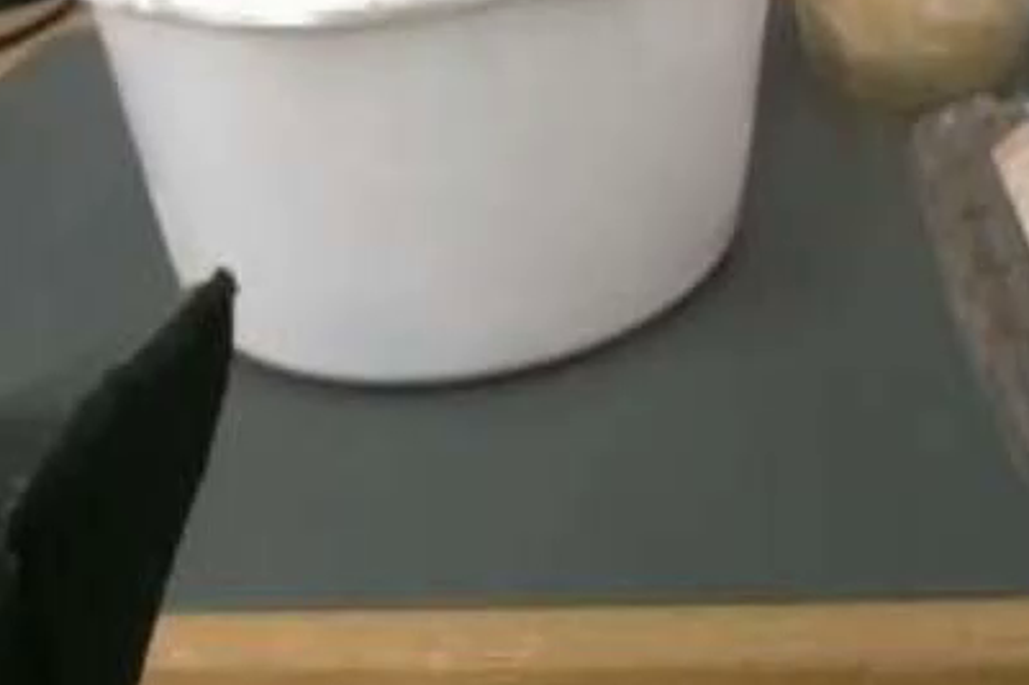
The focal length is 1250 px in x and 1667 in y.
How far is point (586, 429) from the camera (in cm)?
32.6
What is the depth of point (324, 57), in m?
0.290
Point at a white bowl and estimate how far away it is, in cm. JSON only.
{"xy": [434, 50], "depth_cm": 29.1}
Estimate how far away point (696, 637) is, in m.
0.261
